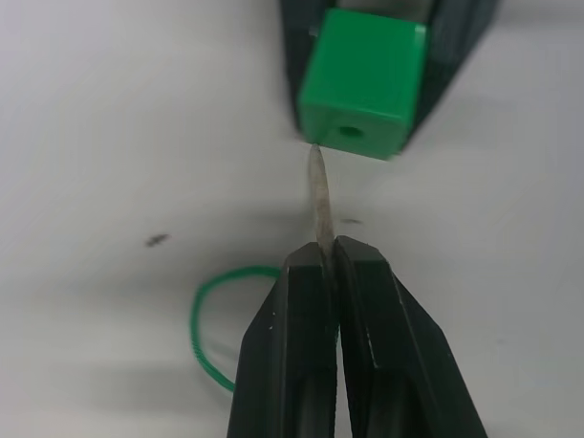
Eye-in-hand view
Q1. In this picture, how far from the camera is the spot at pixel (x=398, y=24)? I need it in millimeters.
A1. 93

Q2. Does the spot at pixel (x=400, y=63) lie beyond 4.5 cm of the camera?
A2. yes

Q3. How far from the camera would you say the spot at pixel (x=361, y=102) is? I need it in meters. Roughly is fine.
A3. 0.09

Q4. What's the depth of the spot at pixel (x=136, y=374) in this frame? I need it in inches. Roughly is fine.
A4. 4

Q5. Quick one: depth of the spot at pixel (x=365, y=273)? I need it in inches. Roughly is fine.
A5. 3

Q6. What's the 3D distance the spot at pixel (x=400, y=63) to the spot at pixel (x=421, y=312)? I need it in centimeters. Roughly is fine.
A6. 6

